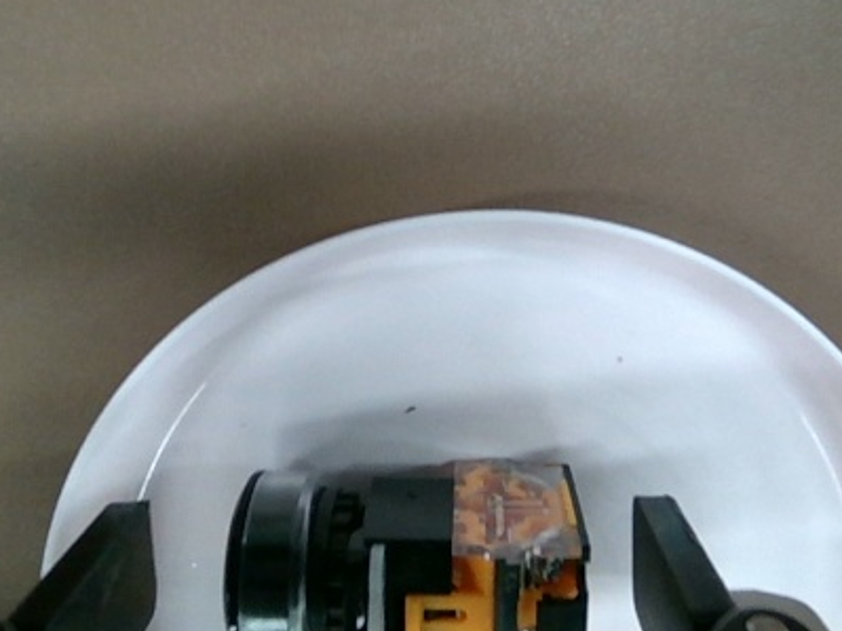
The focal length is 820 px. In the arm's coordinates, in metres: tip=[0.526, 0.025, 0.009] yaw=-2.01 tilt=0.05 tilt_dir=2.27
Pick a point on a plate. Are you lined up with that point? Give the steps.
Plate: at (594, 345)
Where the gripper would land: (391, 513)
Offset right in the picture ≈ 0.042 m
Offset up in the picture ≈ 0.032 m
Picture right, in the arm's axes = (cos(yaw), sin(yaw)) = (cos(-2.01), sin(-2.01)) = (-0.425, -0.905)
Picture up, in the arm's axes = (-sin(yaw), cos(yaw)) = (0.905, -0.425)
Move = offset right × picture right + offset up × picture up = 0.042 × (-0.425, -0.905) + 0.032 × (0.905, -0.425) = (0.011, -0.052) m
Goal = tip + move = (0.526, 0.025) + (0.011, -0.052) = (0.537, -0.027) m
Distance to move = √(0.011² + (-0.052)²) = 0.053 m
Lined up (within 0.02 m)? 0.053 ≥ 0.02, so no
